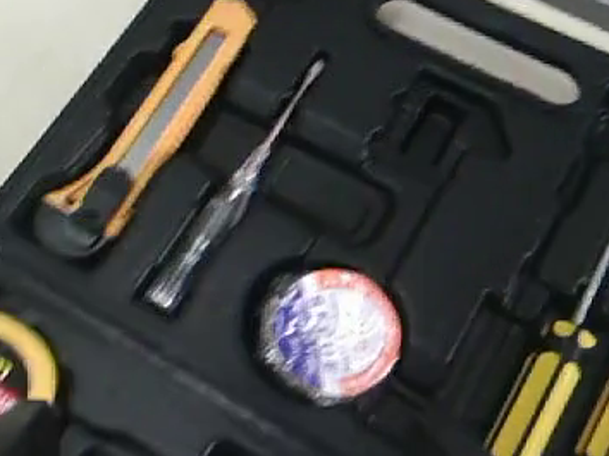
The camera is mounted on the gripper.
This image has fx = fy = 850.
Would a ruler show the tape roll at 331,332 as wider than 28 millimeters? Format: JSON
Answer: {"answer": true}
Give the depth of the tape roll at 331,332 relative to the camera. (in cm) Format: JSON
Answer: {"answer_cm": 30.3}
